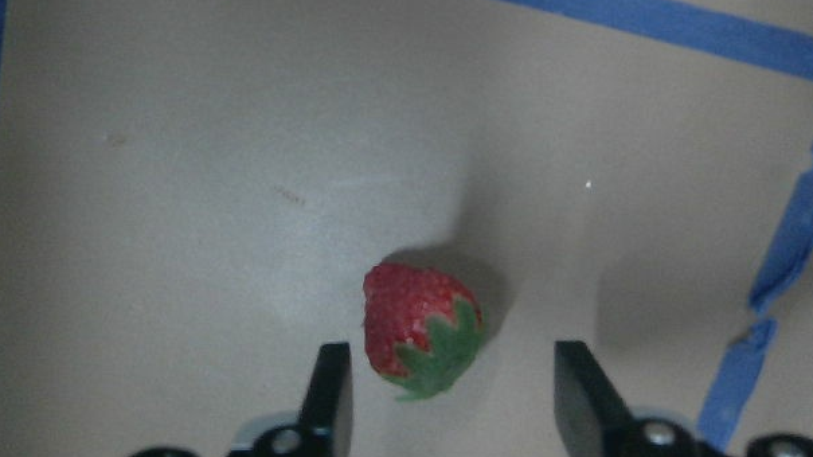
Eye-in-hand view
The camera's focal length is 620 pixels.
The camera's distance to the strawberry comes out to 154 millimetres.
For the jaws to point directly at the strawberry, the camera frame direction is up.
